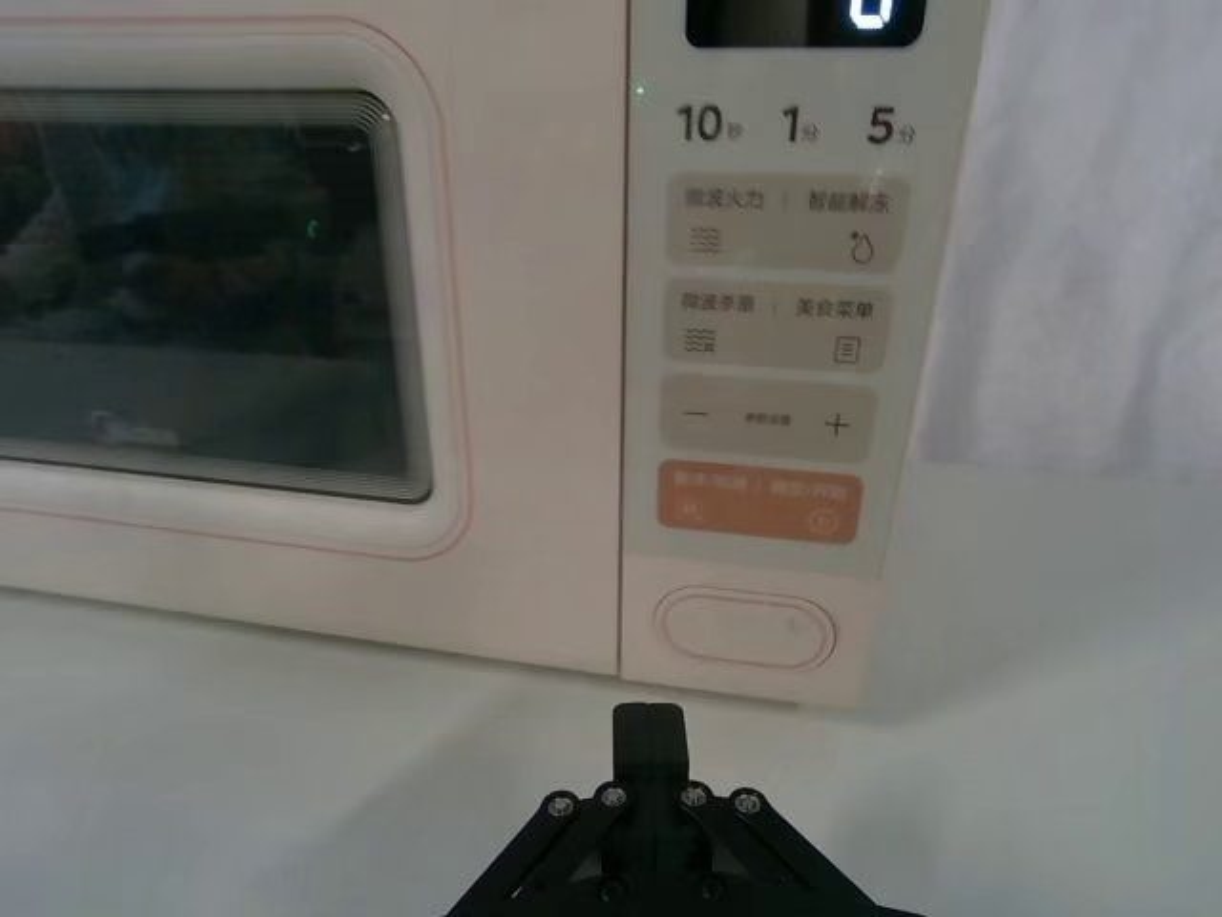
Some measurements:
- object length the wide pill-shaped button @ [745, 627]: 5.7 cm
